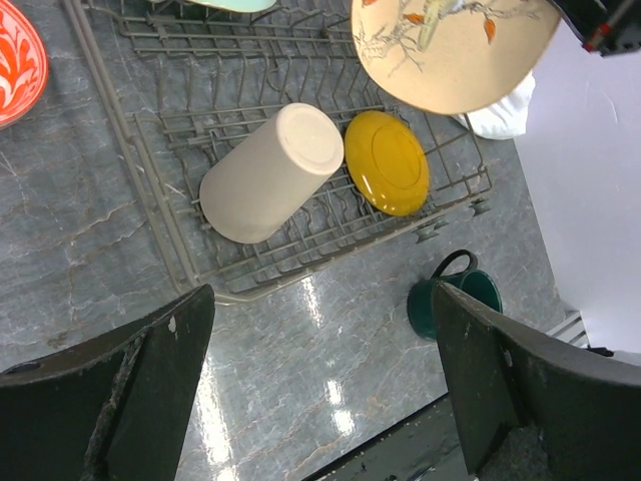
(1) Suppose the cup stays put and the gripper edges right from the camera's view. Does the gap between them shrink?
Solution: yes
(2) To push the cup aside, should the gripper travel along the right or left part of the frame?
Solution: right
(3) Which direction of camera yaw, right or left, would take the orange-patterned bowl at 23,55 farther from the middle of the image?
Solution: right
